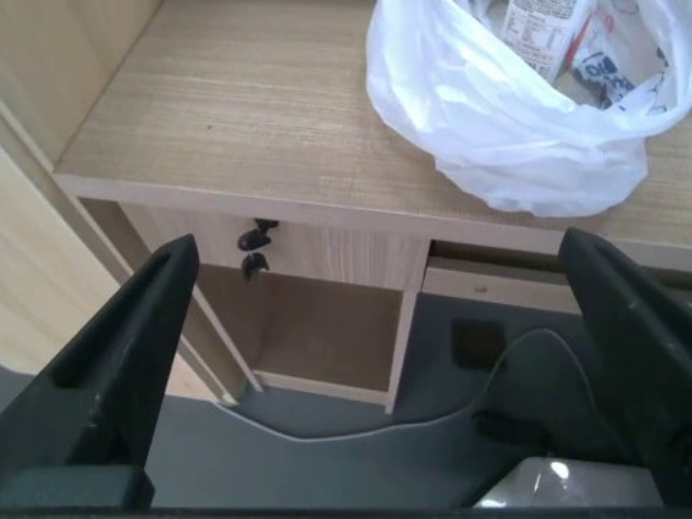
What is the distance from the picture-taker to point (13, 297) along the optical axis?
57.8 cm

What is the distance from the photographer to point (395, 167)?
1.214 ft

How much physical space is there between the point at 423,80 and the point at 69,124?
0.966ft

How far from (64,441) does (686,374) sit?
10.3 cm

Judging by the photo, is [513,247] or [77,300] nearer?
[513,247]

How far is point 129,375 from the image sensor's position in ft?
0.29

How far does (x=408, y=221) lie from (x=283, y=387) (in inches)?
27.01

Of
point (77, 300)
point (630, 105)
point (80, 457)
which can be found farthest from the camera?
point (77, 300)

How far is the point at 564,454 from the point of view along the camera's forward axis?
88.2 cm

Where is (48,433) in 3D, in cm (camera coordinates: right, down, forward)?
(-4.6, 2.7, 7.0)

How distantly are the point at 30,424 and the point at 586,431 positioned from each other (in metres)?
1.02

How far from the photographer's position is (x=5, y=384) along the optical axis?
1013 mm

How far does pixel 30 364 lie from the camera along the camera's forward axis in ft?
2.82

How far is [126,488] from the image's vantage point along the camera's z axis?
63 millimetres

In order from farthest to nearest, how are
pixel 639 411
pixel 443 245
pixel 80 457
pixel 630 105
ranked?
pixel 443 245 > pixel 630 105 > pixel 639 411 > pixel 80 457

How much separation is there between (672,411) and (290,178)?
31.0 centimetres

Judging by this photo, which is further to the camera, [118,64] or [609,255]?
[118,64]

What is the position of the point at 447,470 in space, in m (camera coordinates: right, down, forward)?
(0.186, 0.391, 0.870)

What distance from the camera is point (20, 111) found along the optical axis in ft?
1.12

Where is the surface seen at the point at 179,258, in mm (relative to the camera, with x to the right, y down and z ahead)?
(-42, 0, 116)

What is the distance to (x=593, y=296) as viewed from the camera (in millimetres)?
116

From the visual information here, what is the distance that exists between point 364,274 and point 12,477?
0.40 meters

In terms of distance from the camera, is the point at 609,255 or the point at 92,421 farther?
the point at 609,255
